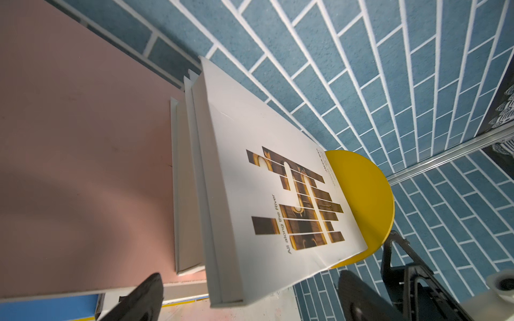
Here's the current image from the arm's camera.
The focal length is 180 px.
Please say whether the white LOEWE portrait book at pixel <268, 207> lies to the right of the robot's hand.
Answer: Yes.
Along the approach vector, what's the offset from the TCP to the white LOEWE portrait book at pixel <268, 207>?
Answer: 45 millimeters.
